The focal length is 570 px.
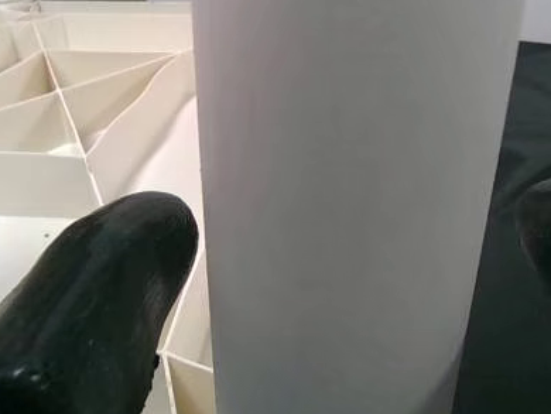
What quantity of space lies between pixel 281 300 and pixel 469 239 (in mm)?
24

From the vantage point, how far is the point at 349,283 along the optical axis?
0.07 m

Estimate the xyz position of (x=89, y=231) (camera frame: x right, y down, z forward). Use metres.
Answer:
(-0.024, 0.003, 0.078)

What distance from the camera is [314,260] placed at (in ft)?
0.22

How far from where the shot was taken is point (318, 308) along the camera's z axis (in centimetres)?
7.0

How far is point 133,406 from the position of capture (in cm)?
7.8

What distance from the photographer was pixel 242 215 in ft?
0.23

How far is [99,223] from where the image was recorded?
0.08 meters

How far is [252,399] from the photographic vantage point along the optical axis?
0.274ft

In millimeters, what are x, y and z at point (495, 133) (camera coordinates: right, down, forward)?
(26, -9, 65)

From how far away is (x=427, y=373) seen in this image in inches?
3.06

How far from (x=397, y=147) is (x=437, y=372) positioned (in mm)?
36

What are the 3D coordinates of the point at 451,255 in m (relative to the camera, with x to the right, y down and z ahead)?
(0.021, 0.006, 0.069)

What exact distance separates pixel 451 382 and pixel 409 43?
2.07 inches

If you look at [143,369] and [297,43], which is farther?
[143,369]

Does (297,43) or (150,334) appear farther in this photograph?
(150,334)

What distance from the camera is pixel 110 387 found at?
7.1 cm

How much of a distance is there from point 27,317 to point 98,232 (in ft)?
0.05

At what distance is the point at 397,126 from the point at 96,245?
0.135 feet

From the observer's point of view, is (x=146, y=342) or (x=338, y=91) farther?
(x=146, y=342)
